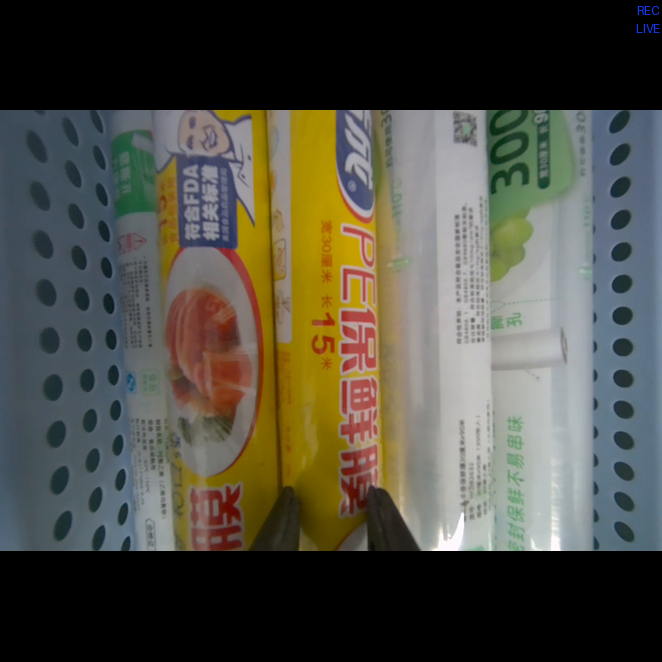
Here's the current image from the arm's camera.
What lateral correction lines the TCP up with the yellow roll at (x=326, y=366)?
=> 0.1 inches left
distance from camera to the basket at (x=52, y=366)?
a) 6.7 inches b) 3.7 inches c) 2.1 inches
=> b
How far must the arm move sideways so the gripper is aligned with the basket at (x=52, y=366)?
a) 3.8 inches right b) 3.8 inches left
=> b
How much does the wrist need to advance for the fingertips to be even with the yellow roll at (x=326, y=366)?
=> 0.4 inches
